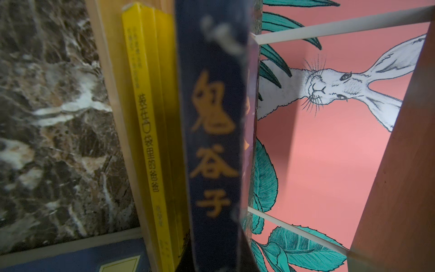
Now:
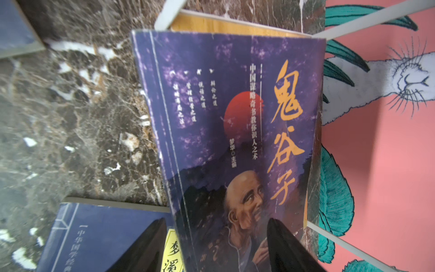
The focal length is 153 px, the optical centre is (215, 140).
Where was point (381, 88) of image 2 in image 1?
[298, 92]
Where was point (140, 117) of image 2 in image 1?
[33, 112]
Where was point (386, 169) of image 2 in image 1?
[299, 155]
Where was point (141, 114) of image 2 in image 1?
[35, 107]
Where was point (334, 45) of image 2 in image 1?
[268, 49]
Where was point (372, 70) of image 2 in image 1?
[293, 76]
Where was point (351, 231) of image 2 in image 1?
[275, 205]
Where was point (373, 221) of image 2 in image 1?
[289, 196]
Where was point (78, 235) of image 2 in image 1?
out of view
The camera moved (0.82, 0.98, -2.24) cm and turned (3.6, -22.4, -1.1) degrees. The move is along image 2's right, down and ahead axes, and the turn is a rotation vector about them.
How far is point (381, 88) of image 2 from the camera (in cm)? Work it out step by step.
In image 1: (298, 92)
Lens distortion: small
Without the rotation = (298, 92) rotated by (-3.6, 22.4, 1.1) degrees = (401, 89)
Parallax in x = 401 - 381 = 20 px
Pixels from centre = 401 - 215 = 186 px
Depth = (focal length * move right - pixels from centre * move ahead) / parallax = (153 * 0.82 - 186 * (-2.24)) / 20 = (125.46 - (-416.64)) / 20 = 542.1 / 20 = 27.1 cm
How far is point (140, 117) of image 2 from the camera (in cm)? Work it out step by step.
In image 1: (33, 112)
Lens distortion: small
Without the rotation = (33, 112) rotated by (-3.6, 22.4, 1.1) degrees = (136, 126)
Parallax in y = 126 - 117 = 9 px, too small to triangulate
Depth: about 13.7 cm
